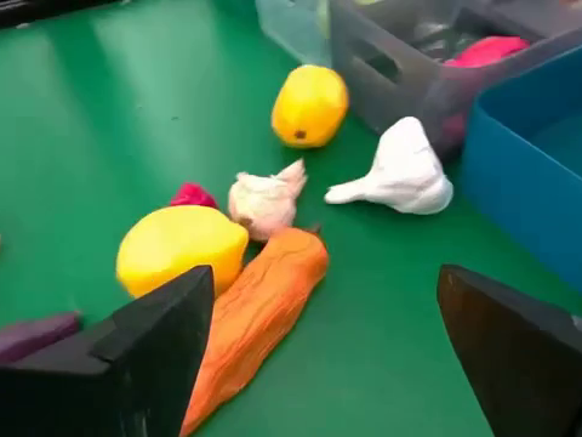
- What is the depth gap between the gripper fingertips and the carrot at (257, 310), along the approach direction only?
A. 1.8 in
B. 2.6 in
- B
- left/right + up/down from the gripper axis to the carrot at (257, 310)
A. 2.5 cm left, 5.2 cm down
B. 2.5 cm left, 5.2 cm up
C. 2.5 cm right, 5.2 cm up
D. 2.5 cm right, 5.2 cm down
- A
